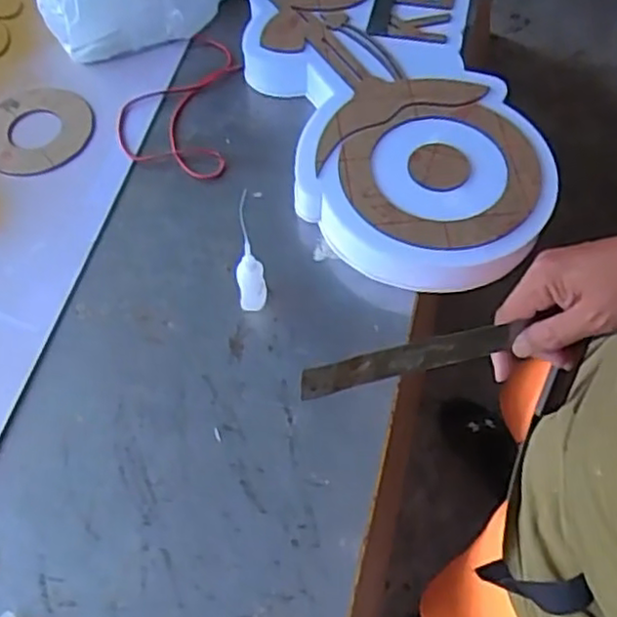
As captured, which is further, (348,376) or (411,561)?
(411,561)

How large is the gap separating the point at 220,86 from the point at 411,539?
37.31 inches

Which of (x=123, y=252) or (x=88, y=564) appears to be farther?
(x=123, y=252)

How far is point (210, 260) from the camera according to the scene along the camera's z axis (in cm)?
83.8

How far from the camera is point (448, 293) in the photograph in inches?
31.65

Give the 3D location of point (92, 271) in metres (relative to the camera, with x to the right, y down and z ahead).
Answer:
(-0.264, -0.045, 0.822)

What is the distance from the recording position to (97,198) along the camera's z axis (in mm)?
869

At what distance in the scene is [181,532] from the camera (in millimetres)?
671

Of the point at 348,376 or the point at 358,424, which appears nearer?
the point at 348,376

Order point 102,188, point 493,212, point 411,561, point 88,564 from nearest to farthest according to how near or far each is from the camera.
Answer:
point 88,564 < point 493,212 < point 102,188 < point 411,561

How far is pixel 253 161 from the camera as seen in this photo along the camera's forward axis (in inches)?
35.57

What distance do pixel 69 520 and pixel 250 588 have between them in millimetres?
193

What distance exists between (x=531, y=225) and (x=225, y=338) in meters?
0.368

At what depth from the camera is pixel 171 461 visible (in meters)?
0.705

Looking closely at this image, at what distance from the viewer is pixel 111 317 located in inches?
31.39

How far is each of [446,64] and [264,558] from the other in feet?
2.178

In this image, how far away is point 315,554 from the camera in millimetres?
660

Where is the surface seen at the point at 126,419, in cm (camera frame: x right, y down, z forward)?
(-19.4, 11.8, 72.5)

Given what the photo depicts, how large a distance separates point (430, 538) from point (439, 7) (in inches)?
38.91

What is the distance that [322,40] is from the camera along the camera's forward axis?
0.930m

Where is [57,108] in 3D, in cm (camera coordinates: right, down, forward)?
(-35.6, -28.3, 94.3)

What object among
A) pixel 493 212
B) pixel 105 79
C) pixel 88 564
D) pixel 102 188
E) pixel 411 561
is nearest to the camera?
pixel 88 564

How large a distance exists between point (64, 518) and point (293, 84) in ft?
2.069
